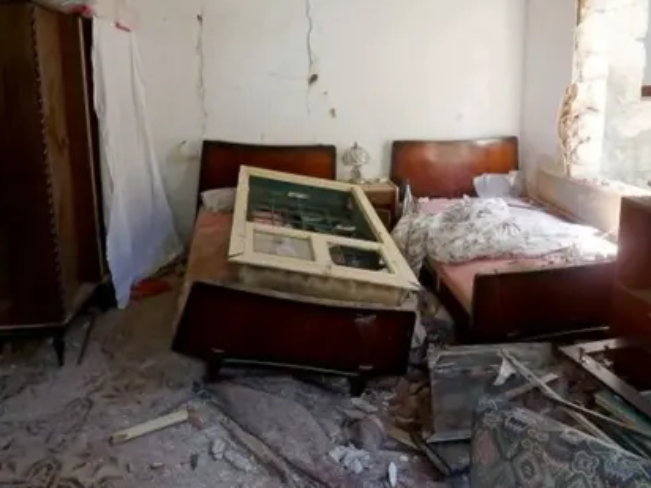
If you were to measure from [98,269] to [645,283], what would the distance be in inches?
96.0

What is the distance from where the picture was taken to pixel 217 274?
2608 millimetres

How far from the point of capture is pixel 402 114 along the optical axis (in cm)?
464

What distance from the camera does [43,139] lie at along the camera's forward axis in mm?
2683

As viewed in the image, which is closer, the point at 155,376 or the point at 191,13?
the point at 155,376

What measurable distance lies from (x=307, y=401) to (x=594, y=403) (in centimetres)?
99

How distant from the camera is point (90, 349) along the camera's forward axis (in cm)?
310

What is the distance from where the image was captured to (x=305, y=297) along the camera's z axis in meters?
2.43

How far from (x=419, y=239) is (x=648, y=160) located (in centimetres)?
133

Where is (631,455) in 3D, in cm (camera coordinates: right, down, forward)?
(54, 37, 129)

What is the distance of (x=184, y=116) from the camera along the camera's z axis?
14.6 ft

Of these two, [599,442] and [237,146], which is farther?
[237,146]

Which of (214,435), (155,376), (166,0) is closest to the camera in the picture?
(214,435)

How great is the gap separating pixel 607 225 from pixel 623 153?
536 millimetres

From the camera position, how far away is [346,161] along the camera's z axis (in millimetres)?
4609

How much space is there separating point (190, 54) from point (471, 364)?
112 inches

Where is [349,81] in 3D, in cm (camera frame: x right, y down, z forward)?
(16, -107, 455)

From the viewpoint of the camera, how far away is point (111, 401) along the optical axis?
2627 mm

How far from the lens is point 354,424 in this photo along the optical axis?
2.47 m

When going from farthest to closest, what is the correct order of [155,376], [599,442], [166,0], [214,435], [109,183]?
[166,0], [109,183], [155,376], [214,435], [599,442]

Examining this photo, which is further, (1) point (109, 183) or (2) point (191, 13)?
(2) point (191, 13)

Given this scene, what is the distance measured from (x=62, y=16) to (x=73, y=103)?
0.39 meters

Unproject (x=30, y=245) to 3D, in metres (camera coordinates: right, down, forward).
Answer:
(-1.22, 0.01, 2.76)
